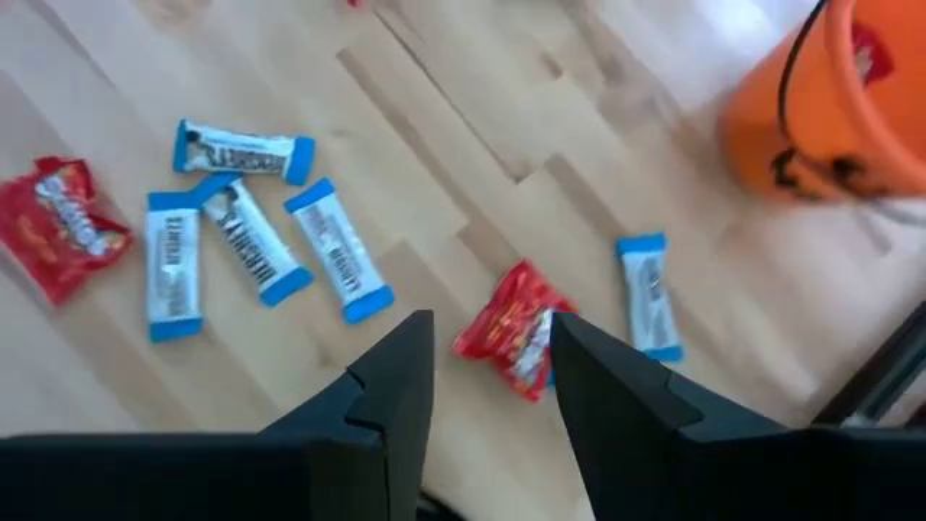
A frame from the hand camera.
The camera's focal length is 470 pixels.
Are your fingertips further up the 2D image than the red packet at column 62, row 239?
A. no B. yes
A. no
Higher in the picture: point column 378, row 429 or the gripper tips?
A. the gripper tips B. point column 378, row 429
A. the gripper tips
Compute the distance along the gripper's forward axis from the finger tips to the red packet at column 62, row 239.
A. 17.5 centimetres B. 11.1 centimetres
A. 17.5 centimetres
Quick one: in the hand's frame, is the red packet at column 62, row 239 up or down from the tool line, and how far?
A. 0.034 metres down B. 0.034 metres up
A. 0.034 metres down
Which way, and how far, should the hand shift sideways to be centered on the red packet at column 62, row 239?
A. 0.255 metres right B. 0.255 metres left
B. 0.255 metres left
